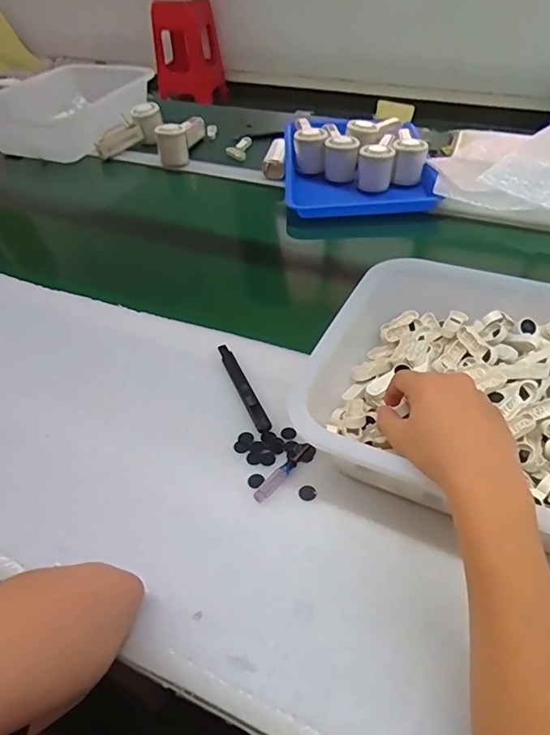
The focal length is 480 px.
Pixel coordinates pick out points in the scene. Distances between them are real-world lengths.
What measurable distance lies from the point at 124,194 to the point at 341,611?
3.137 ft

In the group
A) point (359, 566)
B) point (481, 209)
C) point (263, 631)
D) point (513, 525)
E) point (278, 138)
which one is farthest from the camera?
point (278, 138)

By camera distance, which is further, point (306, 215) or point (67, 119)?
point (67, 119)

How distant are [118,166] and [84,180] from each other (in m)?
0.087

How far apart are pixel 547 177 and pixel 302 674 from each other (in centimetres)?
75.9

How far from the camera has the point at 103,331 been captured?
2.103 feet

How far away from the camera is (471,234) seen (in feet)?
2.638

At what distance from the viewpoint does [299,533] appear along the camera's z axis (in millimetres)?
388

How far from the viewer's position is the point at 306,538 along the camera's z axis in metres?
0.384

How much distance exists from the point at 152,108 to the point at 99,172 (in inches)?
6.68

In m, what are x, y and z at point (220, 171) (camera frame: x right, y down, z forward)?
(-0.101, -0.359, 0.937)

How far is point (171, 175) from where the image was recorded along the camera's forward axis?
975mm

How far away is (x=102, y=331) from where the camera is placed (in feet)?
2.099

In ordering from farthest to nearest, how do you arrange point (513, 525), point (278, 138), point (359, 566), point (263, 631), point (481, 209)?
point (278, 138)
point (481, 209)
point (359, 566)
point (263, 631)
point (513, 525)

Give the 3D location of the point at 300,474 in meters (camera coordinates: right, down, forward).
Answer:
(0.023, 0.098, 0.428)

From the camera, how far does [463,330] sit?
1.566 feet

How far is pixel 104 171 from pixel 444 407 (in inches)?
37.90

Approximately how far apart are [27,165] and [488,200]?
900 millimetres

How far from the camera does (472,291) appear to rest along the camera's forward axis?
528 millimetres

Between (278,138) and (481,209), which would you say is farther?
(278,138)

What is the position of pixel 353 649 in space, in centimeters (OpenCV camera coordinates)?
(5.5, 19.9, 32.0)

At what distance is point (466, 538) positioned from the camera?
27.2 cm

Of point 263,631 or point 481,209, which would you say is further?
point 481,209
